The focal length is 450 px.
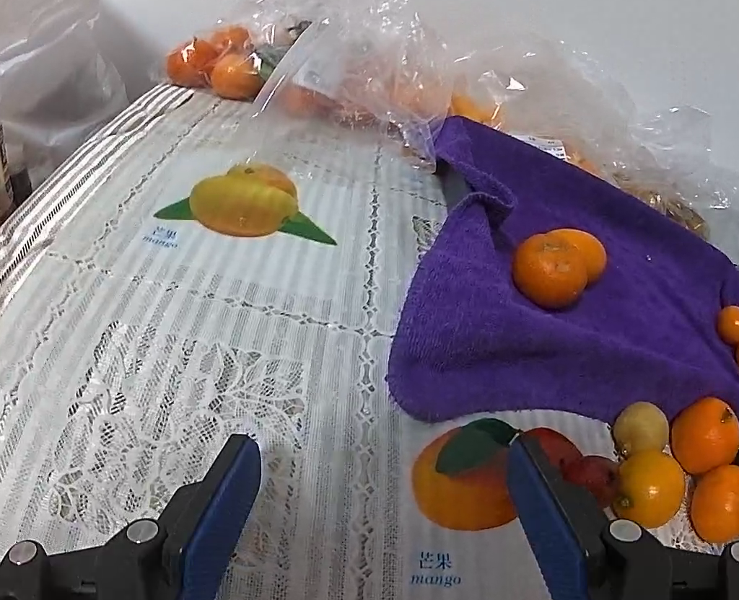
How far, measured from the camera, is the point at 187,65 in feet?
0.927

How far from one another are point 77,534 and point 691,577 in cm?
14.9

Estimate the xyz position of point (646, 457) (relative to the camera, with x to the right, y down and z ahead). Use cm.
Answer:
(11.0, 6.1, 14.3)

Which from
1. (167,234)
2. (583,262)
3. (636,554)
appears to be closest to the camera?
(636,554)

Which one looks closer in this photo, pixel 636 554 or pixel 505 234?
pixel 636 554

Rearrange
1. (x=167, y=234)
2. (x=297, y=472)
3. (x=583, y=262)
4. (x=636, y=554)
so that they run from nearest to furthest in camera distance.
(x=636, y=554)
(x=297, y=472)
(x=167, y=234)
(x=583, y=262)

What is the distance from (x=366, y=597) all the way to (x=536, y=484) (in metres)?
0.061

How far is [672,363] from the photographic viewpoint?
171 millimetres

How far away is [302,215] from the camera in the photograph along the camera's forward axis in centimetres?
22.1

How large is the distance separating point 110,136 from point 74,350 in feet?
0.534

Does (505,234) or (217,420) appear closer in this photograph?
(217,420)

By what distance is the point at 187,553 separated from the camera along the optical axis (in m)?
0.065

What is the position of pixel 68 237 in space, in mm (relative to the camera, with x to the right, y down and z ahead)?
(-135, -30, 164)

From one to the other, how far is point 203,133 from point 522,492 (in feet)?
0.847

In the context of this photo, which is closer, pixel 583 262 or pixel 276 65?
pixel 583 262

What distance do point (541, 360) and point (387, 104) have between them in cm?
21.6

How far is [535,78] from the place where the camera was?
0.338 meters

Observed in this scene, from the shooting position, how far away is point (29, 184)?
296mm

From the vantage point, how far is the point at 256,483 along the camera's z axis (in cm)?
10.8

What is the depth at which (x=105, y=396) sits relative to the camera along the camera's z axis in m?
0.124

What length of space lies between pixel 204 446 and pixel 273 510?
0.029m

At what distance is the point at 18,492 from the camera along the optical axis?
9.1 centimetres

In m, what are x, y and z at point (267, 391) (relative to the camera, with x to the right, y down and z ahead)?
(-0.035, 0.031, 0.146)
